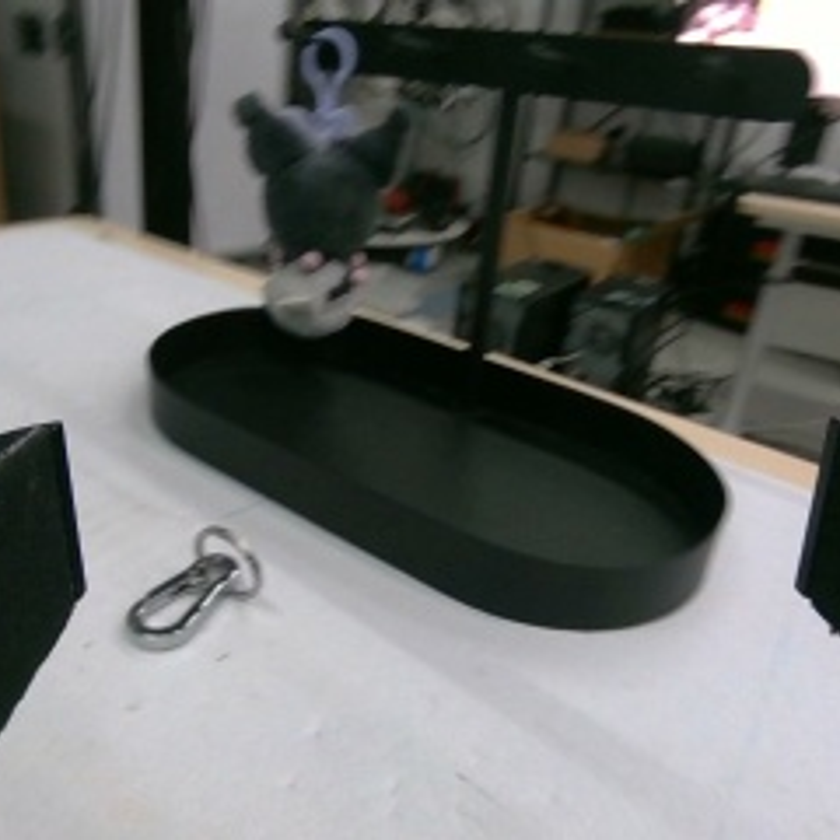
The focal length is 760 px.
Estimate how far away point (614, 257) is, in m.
2.463
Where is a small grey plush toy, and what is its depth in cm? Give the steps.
Position in the image: (327, 173)
Edge pixels: (299, 334), (318, 135)
Apparent size = √((318 − 299)² + (334 − 135)²) = 200 px
Physical size ≈ 10.4 cm
Distance = focal length × physical size ÷ apparent size = 760 × 10.4 ÷ 200 = 39.5 cm
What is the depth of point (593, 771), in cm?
22.6
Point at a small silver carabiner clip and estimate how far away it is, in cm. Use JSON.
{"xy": [218, 575], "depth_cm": 28.0}
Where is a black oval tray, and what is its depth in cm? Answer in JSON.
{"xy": [509, 484], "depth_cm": 36.8}
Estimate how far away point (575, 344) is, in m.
1.792
